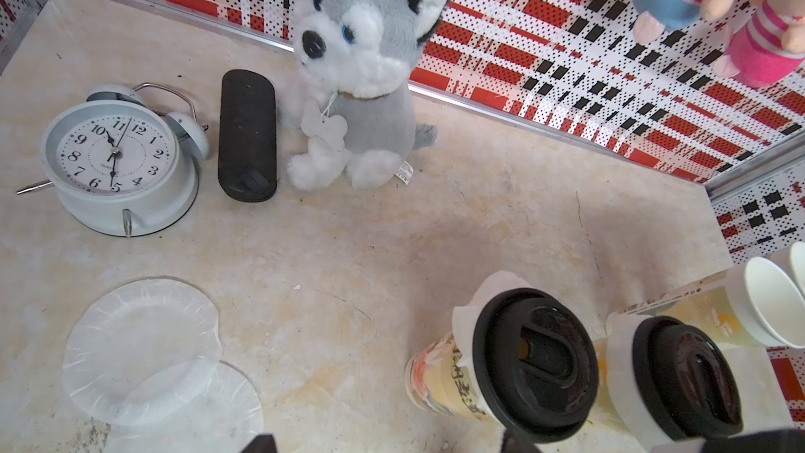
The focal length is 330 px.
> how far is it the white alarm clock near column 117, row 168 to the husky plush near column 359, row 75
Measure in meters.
About 0.234m
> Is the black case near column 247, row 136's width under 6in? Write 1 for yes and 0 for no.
1
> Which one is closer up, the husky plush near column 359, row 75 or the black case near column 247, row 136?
The husky plush
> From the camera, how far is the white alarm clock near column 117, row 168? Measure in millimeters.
About 300mm
